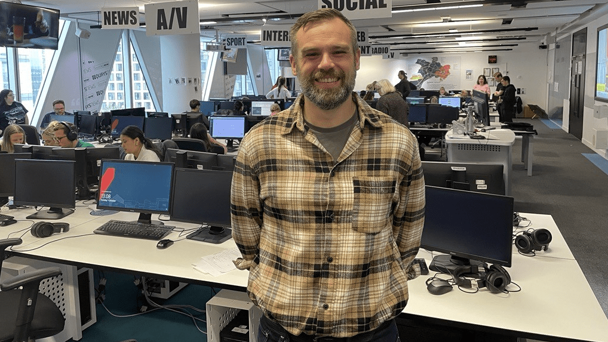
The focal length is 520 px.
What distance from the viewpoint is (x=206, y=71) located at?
61.6 ft

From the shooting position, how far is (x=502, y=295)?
242 centimetres

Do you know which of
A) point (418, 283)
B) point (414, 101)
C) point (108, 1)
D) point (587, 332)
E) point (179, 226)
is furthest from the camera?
point (414, 101)

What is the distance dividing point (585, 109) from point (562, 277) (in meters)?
11.2

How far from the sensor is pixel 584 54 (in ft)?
41.9

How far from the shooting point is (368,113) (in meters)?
1.53

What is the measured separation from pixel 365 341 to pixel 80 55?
1281 cm

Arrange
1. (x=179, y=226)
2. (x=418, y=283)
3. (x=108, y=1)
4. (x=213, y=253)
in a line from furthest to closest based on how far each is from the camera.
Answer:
1. (x=108, y=1)
2. (x=179, y=226)
3. (x=213, y=253)
4. (x=418, y=283)

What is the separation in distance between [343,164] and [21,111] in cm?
924

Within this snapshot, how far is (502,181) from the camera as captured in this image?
3.15 m

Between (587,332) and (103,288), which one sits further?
(103,288)

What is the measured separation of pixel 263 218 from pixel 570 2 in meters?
10.9

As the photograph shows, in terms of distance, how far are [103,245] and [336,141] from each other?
226cm

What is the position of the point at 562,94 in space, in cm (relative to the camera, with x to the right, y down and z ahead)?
(873, -260, 1743)

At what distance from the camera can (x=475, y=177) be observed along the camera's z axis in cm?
317

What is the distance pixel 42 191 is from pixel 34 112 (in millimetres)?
9046

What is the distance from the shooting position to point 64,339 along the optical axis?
3435 mm

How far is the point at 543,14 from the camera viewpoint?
12.6 m

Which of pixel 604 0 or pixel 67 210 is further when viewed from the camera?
pixel 604 0

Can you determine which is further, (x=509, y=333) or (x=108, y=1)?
(x=108, y=1)

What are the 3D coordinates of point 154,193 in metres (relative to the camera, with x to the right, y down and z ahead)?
(-1.02, 0.15, 3.52)

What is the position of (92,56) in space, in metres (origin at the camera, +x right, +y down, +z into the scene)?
(-5.26, -2.85, 12.87)

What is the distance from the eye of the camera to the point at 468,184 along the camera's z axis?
315 cm
